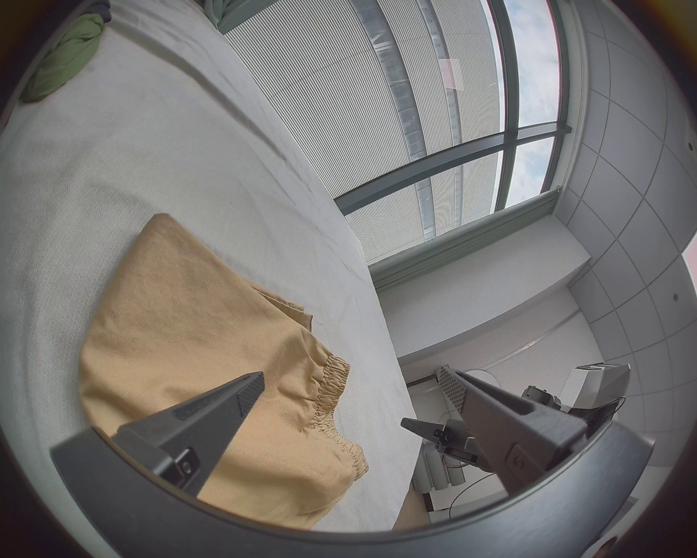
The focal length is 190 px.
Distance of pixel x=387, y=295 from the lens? About 202.4 cm.
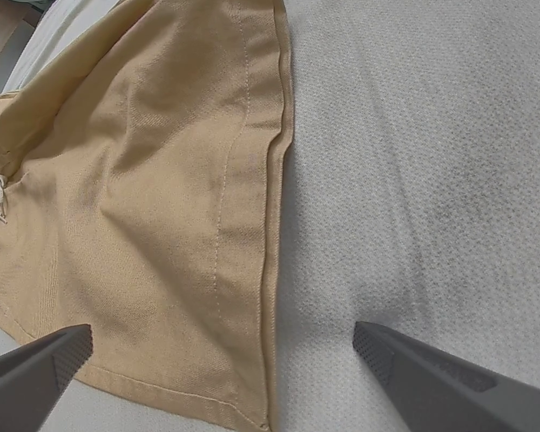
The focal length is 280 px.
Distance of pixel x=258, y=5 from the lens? About 12.6 cm.
